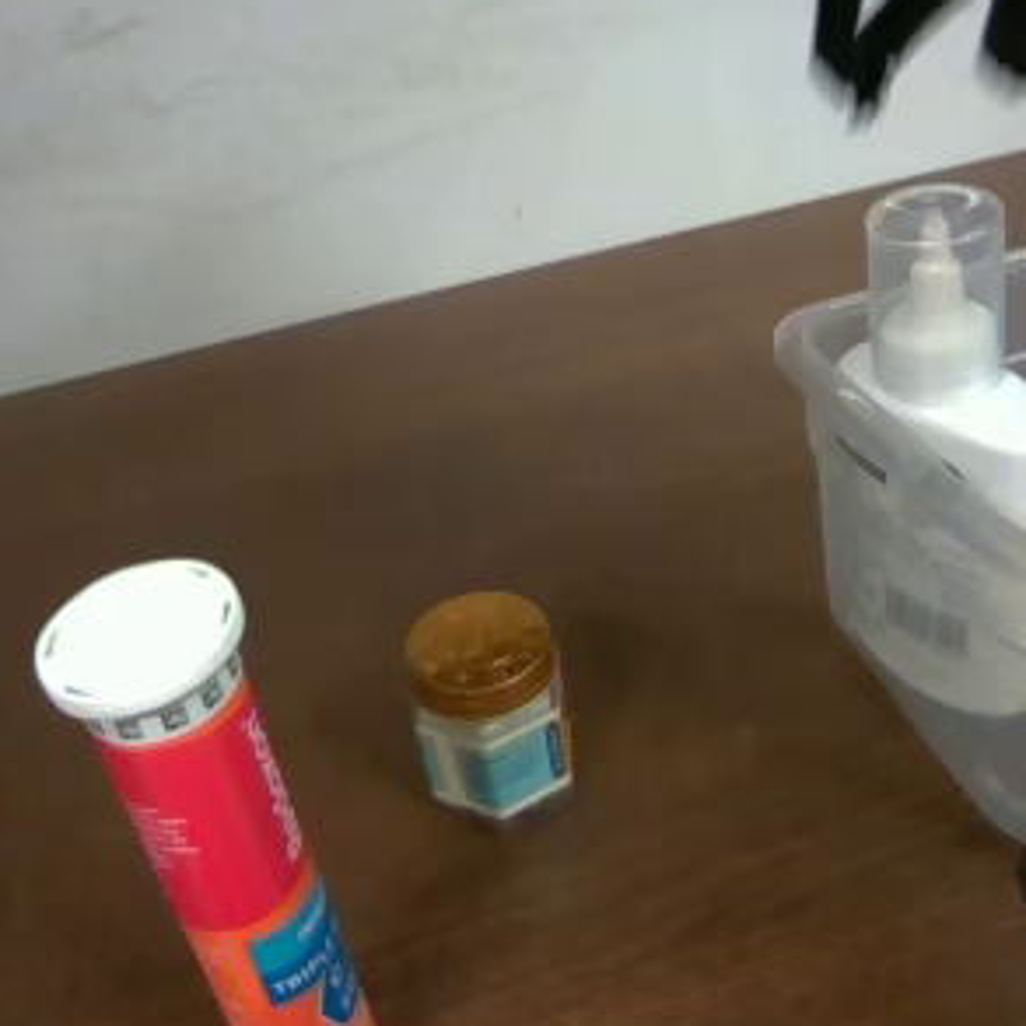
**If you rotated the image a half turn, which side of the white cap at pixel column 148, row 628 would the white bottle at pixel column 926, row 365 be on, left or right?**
Left.

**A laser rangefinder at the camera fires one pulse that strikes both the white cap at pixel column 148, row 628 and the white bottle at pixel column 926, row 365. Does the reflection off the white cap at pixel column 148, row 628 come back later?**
No.

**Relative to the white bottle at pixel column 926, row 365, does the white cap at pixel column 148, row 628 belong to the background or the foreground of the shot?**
The foreground.

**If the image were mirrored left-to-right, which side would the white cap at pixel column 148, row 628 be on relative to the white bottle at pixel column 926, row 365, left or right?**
Right.

